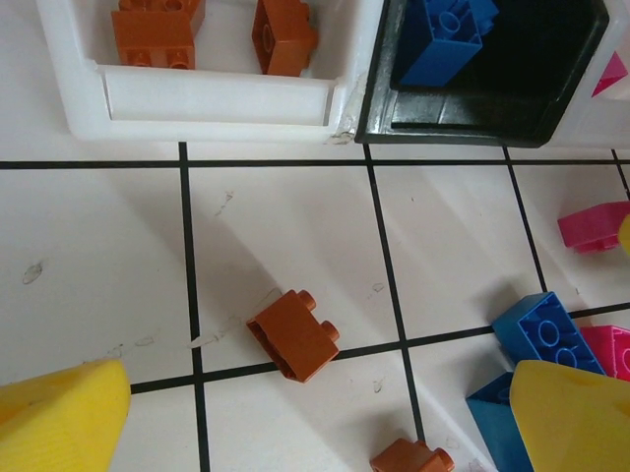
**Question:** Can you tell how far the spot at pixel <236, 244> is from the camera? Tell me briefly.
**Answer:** It's about 7.3 in away.

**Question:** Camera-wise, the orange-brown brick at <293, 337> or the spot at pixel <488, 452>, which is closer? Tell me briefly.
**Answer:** It looks like the orange-brown brick at <293, 337> is nearer.

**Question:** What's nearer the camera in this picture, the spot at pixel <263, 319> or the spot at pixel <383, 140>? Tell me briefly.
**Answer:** The spot at pixel <263, 319> sits closer.

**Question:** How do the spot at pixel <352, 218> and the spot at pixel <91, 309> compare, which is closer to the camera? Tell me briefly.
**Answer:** The spot at pixel <91, 309> is closest.

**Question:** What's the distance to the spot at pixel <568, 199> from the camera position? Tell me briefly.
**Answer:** Looks like 10.1 in.

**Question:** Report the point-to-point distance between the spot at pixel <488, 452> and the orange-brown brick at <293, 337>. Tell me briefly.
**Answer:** About 4.9 in.

